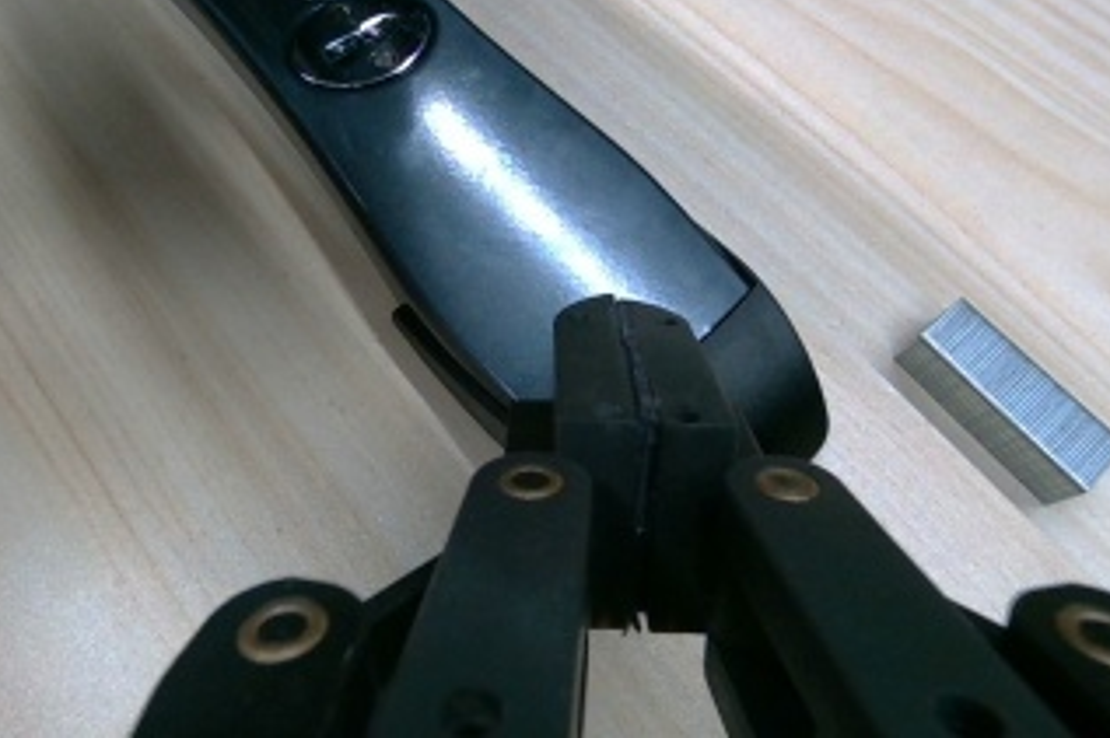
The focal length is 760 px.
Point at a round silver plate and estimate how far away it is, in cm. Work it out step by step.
Position in the image: (365, 40)
Endpoints: (295, 40), (428, 40)
Apparent span = 428 − 295 = 133 px
Real span ≈ 2.5 cm
Distance from the camera = focal length × real span ÷ apparent span = 760 × 2.5 ÷ 133 = 14.3 cm
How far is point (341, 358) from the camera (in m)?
0.131
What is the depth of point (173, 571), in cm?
11.5
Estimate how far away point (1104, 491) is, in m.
0.128
